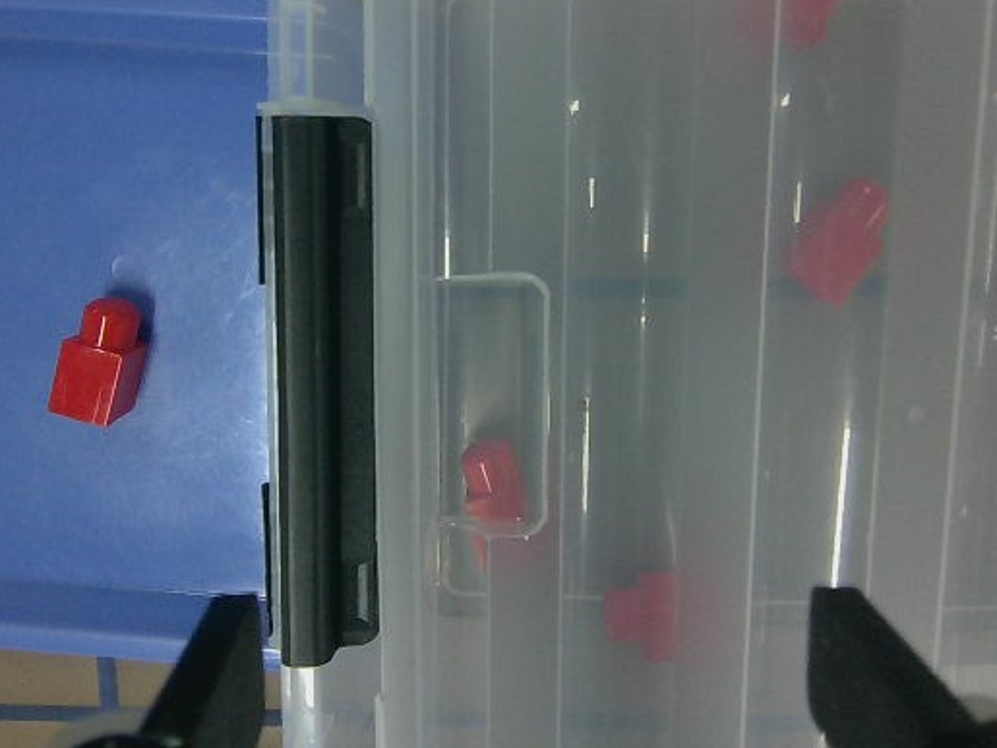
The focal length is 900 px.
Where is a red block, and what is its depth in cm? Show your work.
Position in the image: (99, 369)
Endpoints: (86, 420), (117, 298)
Size in pixels = sqrt((117 - 86)**2 + (420 - 298)**2) = 126 px
True size ~ 6.0 cm
Depth = focal length * true size / size in pixels = 900 * 6.0 / 126 = 42.9 cm
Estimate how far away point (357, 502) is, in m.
0.290
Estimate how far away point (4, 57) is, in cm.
43.0
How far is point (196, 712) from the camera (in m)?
0.112
